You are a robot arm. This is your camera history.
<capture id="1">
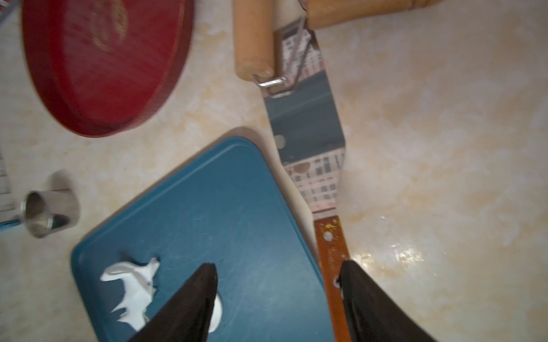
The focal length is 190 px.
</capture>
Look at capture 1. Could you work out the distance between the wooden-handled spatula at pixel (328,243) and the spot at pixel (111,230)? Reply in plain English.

In the real scene, the wooden-handled spatula at pixel (328,243) and the spot at pixel (111,230) are separated by 0.331 m, point to point.

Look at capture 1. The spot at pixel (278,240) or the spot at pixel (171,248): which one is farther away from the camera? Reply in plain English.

Depth comparison of the spot at pixel (278,240) and the spot at pixel (171,248): the farther is the spot at pixel (171,248).

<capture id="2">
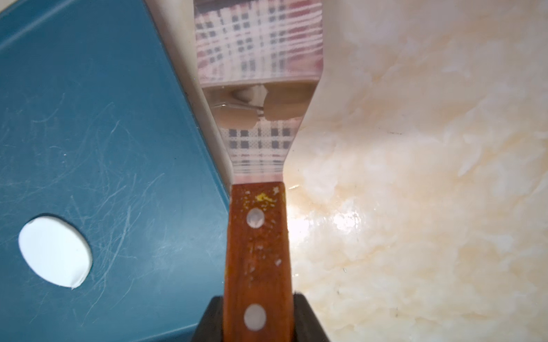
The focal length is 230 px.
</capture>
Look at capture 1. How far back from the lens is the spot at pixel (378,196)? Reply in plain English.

From the look of it, the spot at pixel (378,196) is 0.190 m from the camera.

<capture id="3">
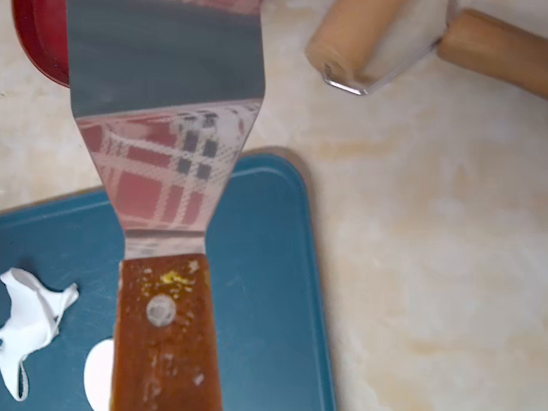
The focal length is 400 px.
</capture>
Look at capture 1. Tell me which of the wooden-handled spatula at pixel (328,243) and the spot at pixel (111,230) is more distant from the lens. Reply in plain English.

Between the wooden-handled spatula at pixel (328,243) and the spot at pixel (111,230), the object deeper in the scene is the spot at pixel (111,230).

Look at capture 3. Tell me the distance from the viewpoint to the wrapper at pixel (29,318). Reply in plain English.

The distance from the camera to the wrapper at pixel (29,318) is 0.322 m.

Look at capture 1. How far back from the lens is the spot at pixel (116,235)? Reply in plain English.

Relative to the camera, the spot at pixel (116,235) sits at a depth of 0.292 m.

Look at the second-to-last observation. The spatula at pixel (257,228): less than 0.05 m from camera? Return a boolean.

false

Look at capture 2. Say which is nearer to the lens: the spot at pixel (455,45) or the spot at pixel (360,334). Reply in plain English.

When the spot at pixel (455,45) and the spot at pixel (360,334) are compared by distance to the camera, the closer is the spot at pixel (455,45).

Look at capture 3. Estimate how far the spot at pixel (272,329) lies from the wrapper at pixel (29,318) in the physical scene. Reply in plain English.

The Euclidean distance from the wrapper at pixel (29,318) to the spot at pixel (272,329) measures 0.222 m.

